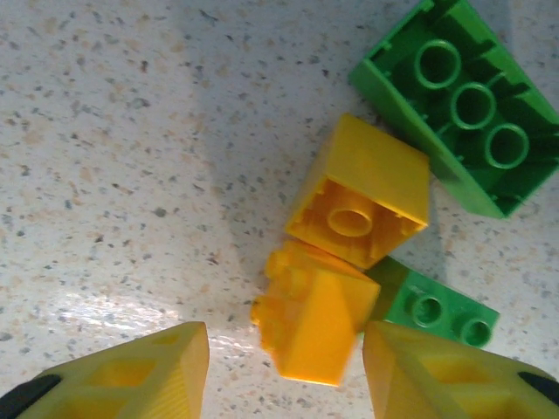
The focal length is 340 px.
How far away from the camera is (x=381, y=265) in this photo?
11.0 cm

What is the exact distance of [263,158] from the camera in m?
0.117

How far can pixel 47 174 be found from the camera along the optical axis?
4.45 inches

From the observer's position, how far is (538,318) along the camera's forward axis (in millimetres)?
131

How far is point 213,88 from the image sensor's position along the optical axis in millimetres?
113

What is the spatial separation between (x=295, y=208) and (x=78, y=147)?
0.246 ft

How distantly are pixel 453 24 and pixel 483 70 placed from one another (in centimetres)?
1.6

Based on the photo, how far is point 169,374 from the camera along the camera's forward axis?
65mm

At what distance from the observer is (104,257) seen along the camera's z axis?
0.118m

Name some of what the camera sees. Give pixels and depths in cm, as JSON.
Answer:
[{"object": "small green brick", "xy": [432, 307], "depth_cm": 9.5}, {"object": "table", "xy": [105, 131], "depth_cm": 11.3}, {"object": "yellow brick", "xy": [314, 323], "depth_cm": 9.1}, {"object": "larger green brick", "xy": [458, 113], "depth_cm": 10.6}]

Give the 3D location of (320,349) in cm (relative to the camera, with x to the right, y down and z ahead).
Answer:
(1.1, 3.7, 9.2)

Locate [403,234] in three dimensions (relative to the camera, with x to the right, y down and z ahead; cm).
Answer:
(3.5, 0.6, 9.6)

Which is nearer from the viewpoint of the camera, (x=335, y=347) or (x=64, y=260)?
(x=335, y=347)

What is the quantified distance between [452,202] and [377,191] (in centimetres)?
4.8

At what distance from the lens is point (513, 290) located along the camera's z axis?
0.129 metres

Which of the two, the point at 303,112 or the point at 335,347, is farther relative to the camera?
the point at 303,112

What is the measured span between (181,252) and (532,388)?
100 millimetres

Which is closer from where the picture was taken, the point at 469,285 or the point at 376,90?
the point at 376,90
